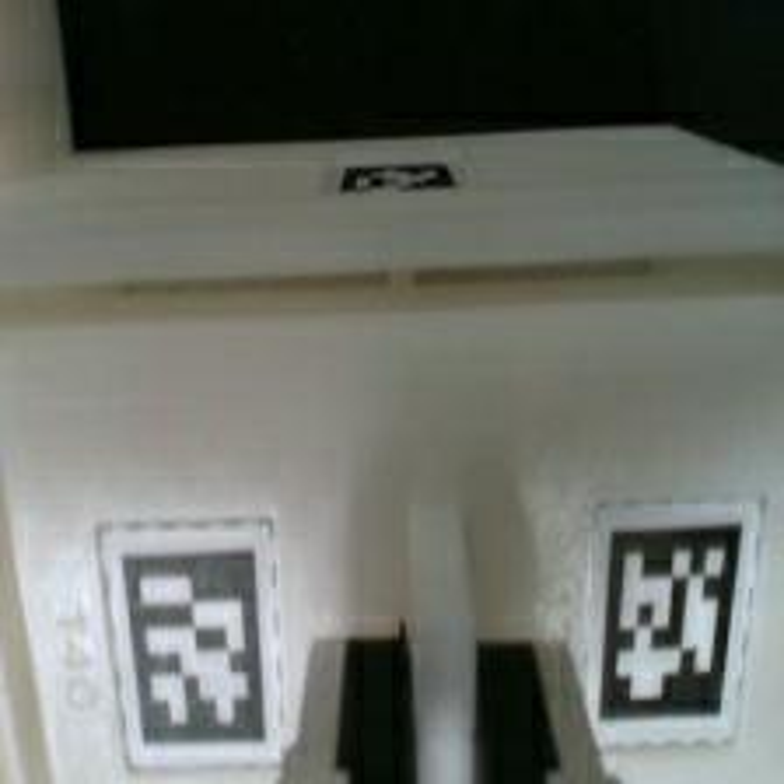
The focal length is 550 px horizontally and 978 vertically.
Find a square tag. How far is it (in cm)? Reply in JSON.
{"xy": [218, 705], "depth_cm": 7.9}
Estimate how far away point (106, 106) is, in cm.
12.3
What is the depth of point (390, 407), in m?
0.070
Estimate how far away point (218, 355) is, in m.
0.069
